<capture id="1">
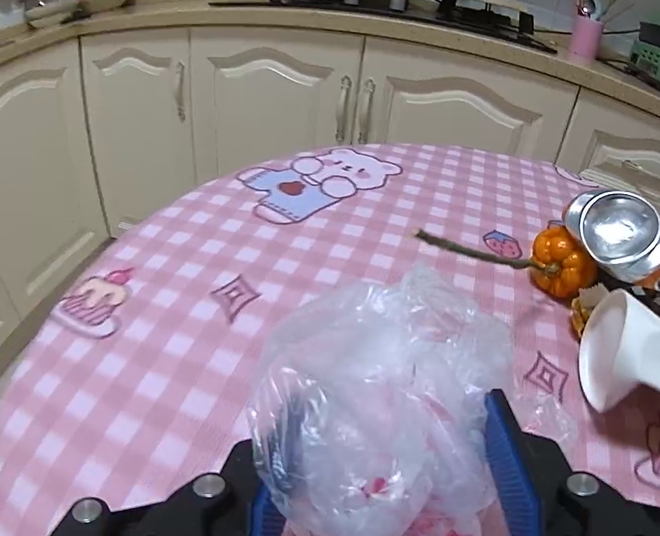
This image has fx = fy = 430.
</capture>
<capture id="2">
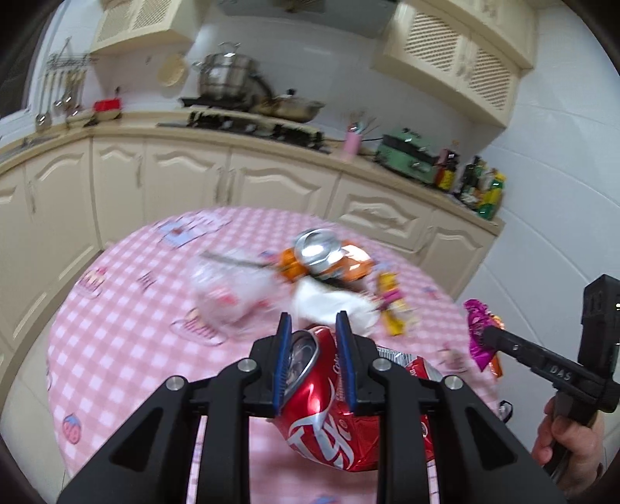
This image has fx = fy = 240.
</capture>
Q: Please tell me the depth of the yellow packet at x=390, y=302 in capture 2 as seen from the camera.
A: Around 29.1 cm.
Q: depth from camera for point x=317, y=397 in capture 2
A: I'd say 8.3 cm.
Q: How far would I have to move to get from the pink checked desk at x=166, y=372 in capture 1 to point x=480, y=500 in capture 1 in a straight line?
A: The distance is about 13.8 cm.
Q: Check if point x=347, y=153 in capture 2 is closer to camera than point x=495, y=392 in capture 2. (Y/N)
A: N
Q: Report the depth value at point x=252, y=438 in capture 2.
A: It's about 13.6 cm away.
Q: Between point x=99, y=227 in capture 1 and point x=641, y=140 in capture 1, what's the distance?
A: My estimate is 148.0 cm.
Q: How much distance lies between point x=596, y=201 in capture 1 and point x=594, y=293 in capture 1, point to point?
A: It's about 5.2 cm.
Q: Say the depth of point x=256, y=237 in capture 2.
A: Roughly 36.9 cm from the viewpoint.
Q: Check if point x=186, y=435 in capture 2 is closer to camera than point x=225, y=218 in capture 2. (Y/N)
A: Y
